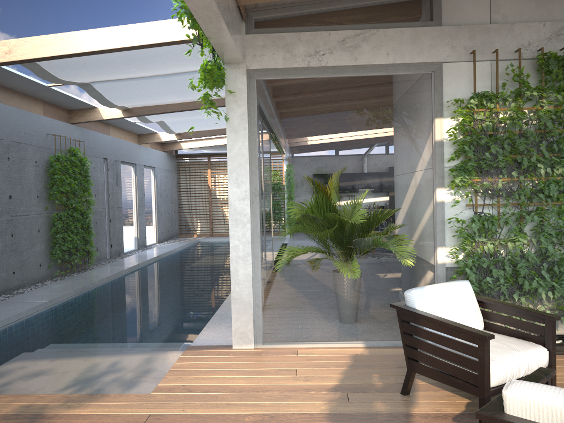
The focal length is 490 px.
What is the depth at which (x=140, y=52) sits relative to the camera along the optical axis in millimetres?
6636

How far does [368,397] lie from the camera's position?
349cm

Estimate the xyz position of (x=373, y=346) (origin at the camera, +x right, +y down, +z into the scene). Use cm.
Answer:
(87, 128, 464)

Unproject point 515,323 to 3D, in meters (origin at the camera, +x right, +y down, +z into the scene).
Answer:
(1.70, 0.82, 3.57)

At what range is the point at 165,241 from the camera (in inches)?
655

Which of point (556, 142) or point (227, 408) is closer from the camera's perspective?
point (227, 408)

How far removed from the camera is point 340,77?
4608mm

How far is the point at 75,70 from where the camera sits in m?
7.01

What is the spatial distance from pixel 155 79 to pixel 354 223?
209 inches

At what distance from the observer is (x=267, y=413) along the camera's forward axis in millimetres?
3273

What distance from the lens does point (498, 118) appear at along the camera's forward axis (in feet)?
14.4

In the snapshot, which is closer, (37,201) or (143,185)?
(37,201)

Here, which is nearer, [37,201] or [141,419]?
[141,419]

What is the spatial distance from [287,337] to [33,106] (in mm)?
6963

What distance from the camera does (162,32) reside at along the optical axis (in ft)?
19.4

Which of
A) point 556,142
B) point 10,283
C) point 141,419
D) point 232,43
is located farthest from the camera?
point 10,283

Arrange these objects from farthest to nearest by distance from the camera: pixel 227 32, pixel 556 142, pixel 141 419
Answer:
pixel 556 142, pixel 227 32, pixel 141 419

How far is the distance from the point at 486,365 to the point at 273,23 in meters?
3.45

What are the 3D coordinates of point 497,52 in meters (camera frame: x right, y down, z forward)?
(1.93, -1.42, 4.38)

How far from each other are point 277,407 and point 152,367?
55.1 inches

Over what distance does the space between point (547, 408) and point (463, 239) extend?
2.86 metres

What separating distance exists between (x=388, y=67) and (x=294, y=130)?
105cm

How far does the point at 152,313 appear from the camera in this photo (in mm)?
6579
